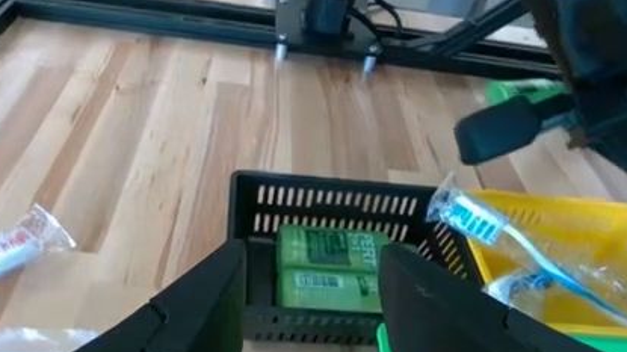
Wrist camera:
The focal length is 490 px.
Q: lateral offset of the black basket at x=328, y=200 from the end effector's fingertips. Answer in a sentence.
Measured sideways from the fingers, the position of the black basket at x=328, y=200 is 3.0 centimeters to the right.
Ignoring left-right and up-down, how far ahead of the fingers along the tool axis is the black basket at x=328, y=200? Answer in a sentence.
Looking down the gripper's axis, the fingertips are behind the black basket at x=328, y=200 by 22.9 centimeters.
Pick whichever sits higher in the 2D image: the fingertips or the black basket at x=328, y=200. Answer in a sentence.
In the 2D image, the black basket at x=328, y=200 appears higher than the fingertips.
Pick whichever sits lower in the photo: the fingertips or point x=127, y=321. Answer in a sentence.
Point x=127, y=321 is lower in the photo.
